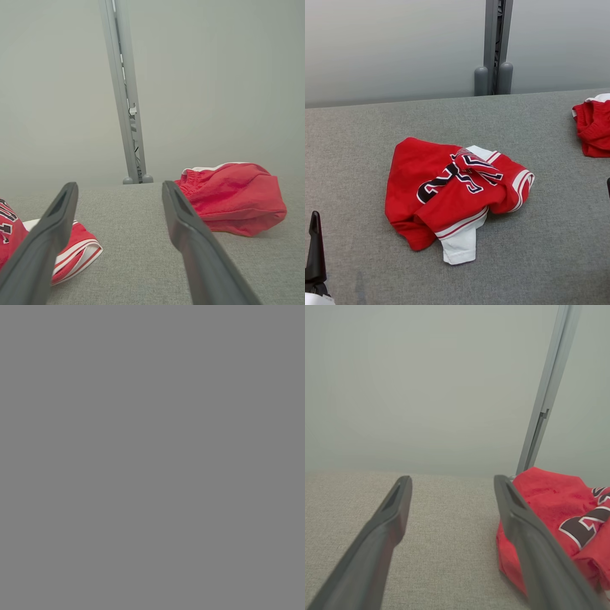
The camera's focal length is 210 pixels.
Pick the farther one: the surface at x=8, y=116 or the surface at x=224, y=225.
surface at x=8, y=116
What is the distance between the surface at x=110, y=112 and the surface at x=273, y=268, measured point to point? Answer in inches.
21.8
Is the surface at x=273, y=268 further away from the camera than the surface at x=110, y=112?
no
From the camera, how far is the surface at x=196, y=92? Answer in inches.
25.5
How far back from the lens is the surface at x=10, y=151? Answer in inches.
27.5
